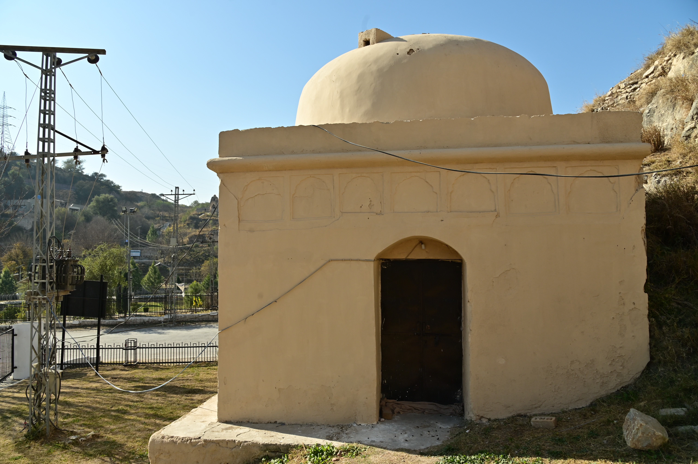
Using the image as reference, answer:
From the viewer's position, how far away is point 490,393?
5707 mm

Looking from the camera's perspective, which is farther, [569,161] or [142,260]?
[142,260]

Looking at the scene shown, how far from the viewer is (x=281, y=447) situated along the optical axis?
5434 mm

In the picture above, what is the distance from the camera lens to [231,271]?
6191 mm

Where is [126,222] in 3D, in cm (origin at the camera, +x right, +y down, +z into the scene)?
(-3035, -124, 6481)

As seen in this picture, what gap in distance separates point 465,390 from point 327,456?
6.44 ft

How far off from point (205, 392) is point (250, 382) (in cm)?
536

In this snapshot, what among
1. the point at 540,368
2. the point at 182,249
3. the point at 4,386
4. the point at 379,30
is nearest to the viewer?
the point at 540,368

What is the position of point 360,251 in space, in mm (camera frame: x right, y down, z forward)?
(139, 250, 5988)

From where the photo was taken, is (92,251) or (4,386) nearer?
(4,386)

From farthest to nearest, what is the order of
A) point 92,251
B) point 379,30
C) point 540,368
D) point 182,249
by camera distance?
point 182,249 > point 92,251 > point 379,30 > point 540,368

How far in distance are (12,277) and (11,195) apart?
26.0m

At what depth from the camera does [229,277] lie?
6.19 metres

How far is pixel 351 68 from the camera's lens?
6.96m

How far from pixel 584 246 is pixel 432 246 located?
1.84m

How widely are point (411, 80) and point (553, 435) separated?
15.6 ft

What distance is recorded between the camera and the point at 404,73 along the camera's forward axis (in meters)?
6.66

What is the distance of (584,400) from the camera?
222 inches

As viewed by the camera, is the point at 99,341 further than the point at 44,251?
Yes

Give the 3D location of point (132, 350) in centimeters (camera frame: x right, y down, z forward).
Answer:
(-758, 416, 1661)

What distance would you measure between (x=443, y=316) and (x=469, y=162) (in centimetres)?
211

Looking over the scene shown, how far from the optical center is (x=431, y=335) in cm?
648

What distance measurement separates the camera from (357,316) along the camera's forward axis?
5.94 metres
